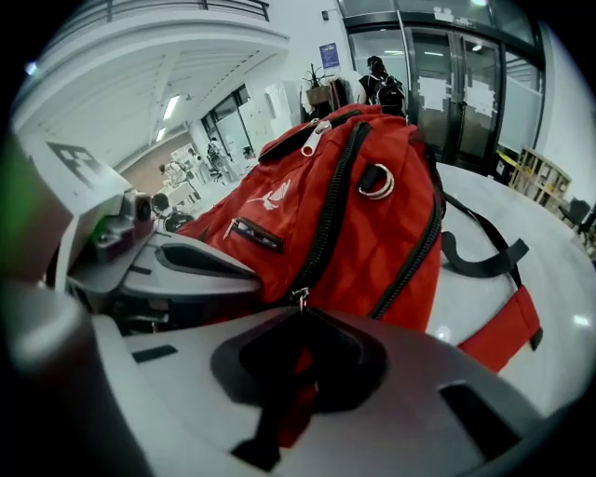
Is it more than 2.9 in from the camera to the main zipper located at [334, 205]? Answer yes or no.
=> Yes.
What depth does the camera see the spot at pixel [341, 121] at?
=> Around 5.6 in.
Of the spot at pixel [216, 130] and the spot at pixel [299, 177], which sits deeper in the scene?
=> The spot at pixel [216, 130].
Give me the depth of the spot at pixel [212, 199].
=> Around 126.8 in.
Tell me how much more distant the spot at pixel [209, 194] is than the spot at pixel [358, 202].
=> Around 138.7 in.
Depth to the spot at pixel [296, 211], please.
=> Around 5.7 in.
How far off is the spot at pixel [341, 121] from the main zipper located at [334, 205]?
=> Around 4.8 in.
